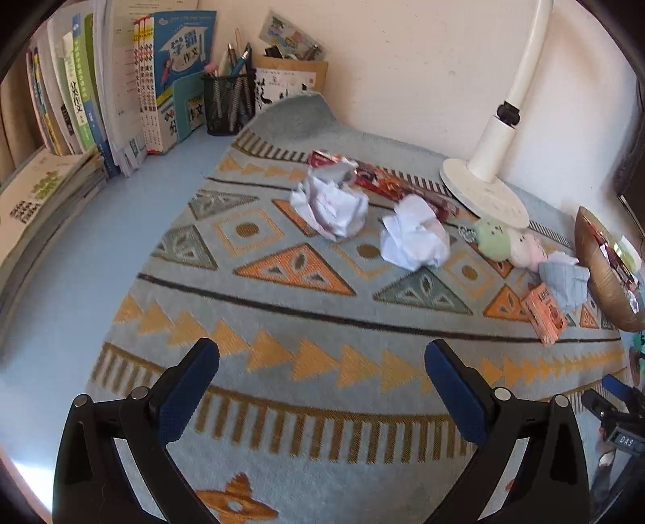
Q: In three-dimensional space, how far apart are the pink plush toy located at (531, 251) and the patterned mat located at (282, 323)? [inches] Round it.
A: around 10 in
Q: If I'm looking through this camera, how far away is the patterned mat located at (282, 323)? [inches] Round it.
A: around 6 in
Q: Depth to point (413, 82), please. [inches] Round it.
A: around 11 in
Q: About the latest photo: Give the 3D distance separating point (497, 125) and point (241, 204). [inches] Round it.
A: around 14 in
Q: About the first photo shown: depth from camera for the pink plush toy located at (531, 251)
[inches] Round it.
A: around 8 in
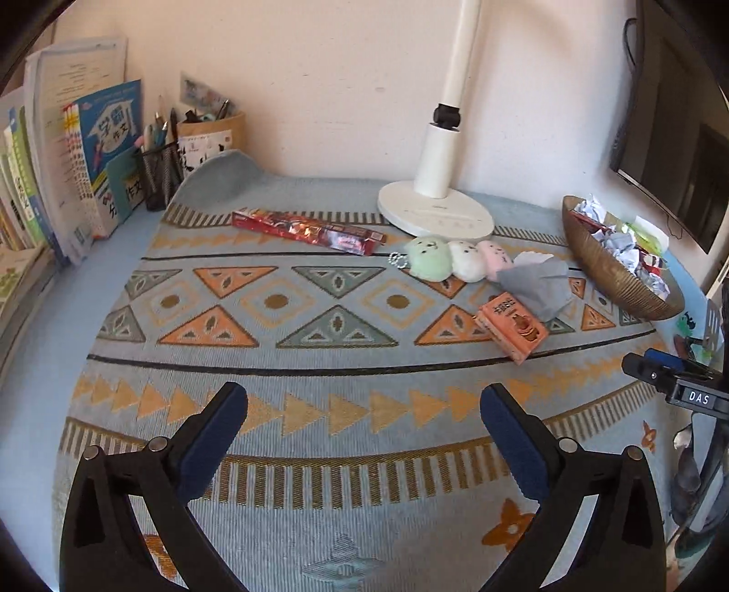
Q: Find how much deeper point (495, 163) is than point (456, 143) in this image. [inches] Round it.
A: around 4 in
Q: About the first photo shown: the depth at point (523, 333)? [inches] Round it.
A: around 6 in
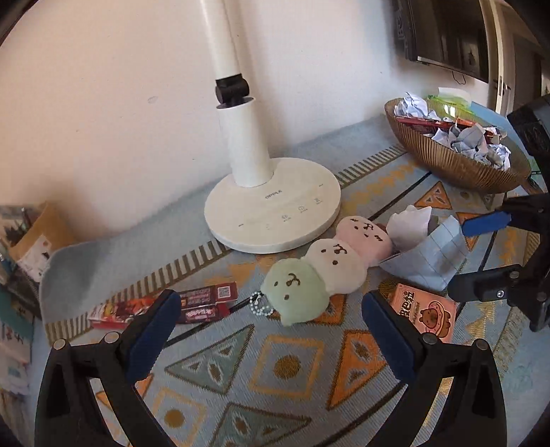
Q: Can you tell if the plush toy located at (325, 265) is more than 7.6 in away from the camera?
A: no
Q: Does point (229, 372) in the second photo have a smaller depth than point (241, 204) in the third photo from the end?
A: yes
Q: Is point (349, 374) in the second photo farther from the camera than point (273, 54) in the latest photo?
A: no
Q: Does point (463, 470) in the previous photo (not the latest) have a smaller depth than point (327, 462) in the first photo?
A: no
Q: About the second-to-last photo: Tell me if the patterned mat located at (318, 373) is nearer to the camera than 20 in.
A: yes
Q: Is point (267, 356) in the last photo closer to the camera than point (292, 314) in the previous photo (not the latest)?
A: yes
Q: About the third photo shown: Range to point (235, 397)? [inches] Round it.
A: around 5 in
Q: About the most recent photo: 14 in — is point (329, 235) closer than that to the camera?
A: yes
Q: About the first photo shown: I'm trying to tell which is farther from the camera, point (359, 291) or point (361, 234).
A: point (361, 234)
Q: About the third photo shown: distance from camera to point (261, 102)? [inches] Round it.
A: around 11 in
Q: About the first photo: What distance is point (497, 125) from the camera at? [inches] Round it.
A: around 9 in
